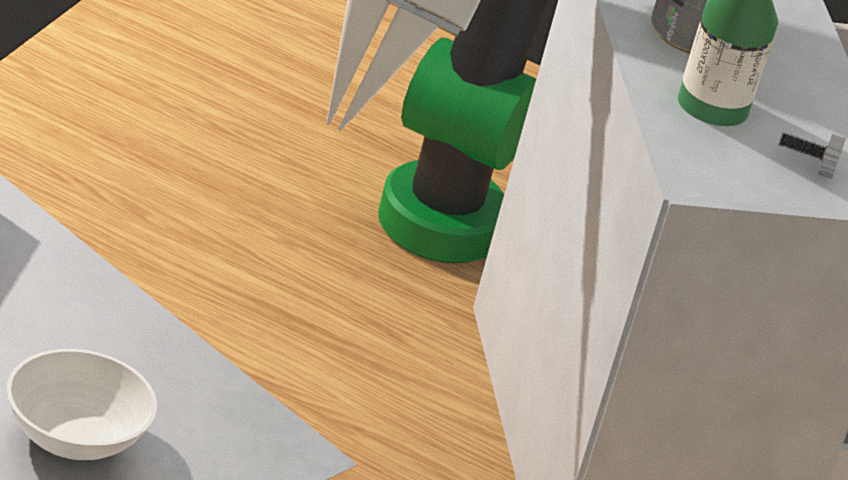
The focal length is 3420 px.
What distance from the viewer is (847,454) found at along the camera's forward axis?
7.967 ft

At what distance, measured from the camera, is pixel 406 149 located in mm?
2868

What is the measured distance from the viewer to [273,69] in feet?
9.593

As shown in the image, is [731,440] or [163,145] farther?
[163,145]

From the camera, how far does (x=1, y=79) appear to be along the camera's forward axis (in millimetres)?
2823

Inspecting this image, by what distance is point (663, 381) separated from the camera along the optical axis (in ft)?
7.679

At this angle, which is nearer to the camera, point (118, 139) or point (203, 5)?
point (118, 139)

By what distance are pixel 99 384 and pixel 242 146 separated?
0.381m

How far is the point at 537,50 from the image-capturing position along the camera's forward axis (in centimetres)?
434.2

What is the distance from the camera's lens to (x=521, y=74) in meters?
2.692

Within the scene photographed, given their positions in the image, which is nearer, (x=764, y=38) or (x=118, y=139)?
(x=764, y=38)

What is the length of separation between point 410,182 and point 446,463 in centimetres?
31.2

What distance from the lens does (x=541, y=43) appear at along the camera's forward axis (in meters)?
4.358

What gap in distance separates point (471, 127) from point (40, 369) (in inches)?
16.29

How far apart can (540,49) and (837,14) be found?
473mm

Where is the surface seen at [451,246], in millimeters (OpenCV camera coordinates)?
(22, 5, 2733)

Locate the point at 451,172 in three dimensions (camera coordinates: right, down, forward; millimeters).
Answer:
(22, -54, 2718)
